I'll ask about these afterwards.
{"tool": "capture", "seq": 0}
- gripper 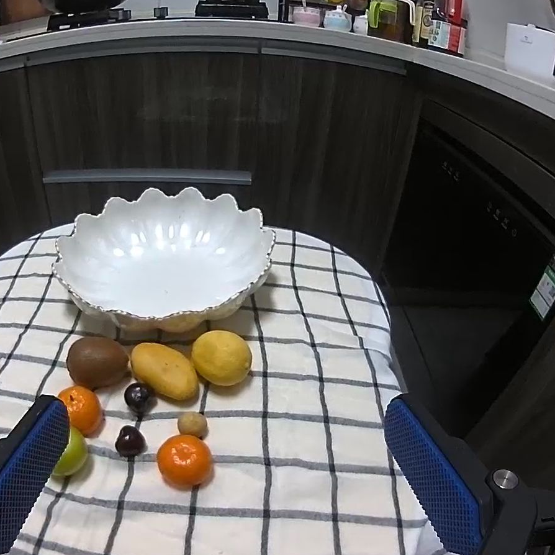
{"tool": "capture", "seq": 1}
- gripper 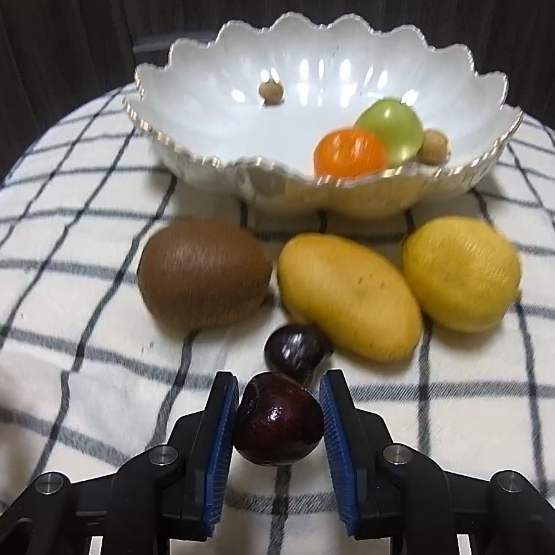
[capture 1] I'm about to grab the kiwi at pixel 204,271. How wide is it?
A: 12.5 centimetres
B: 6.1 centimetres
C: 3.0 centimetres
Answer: B
